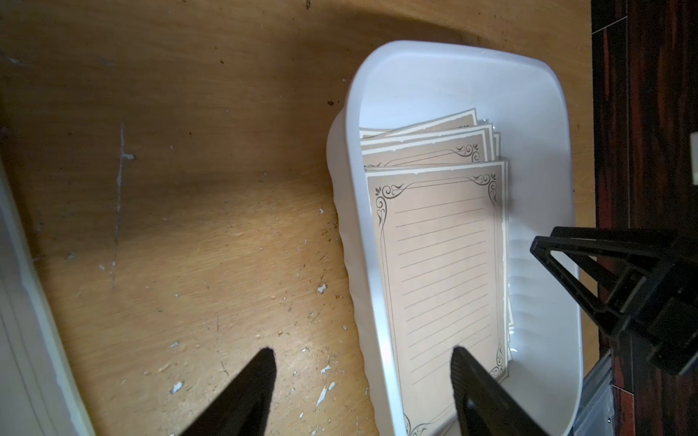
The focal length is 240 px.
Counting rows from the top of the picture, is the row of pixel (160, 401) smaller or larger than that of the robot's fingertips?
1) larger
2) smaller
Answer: 1)
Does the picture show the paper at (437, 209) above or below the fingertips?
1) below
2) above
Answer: 2)
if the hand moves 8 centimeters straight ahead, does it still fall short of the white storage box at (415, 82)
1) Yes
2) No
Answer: 1)
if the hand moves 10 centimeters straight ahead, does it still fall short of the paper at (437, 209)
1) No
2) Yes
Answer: 2)
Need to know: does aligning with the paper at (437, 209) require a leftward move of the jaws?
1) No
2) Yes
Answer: 1)
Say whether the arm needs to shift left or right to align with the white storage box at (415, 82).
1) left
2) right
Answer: 2)
